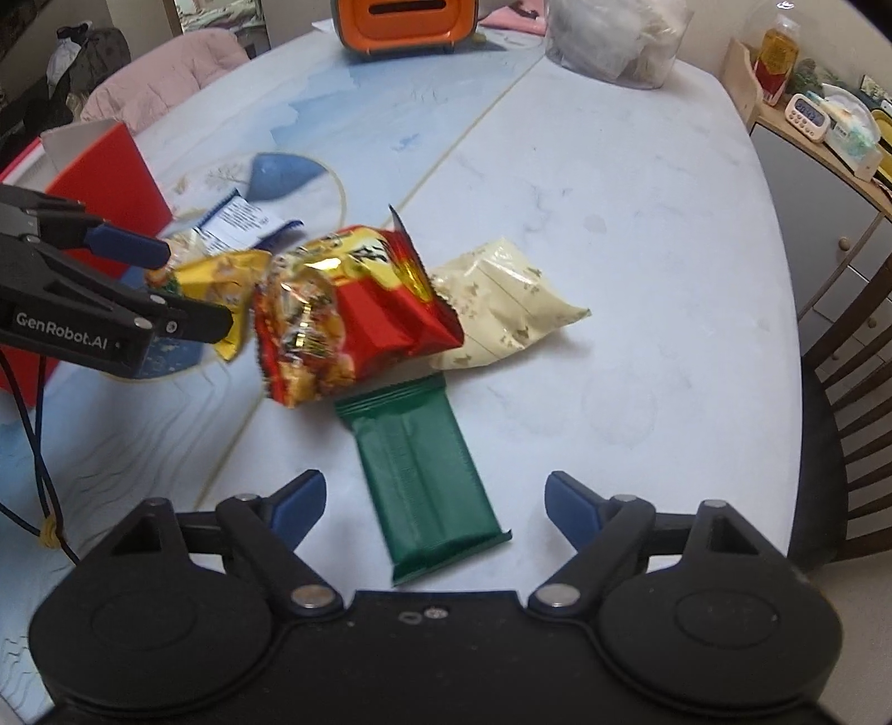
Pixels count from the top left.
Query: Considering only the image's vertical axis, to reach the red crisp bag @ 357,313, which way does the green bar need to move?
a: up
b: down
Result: a
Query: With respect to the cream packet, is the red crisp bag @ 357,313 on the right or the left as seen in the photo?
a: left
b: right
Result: a
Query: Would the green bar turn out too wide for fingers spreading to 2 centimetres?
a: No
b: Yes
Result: b
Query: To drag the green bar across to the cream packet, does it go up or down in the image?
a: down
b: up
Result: b
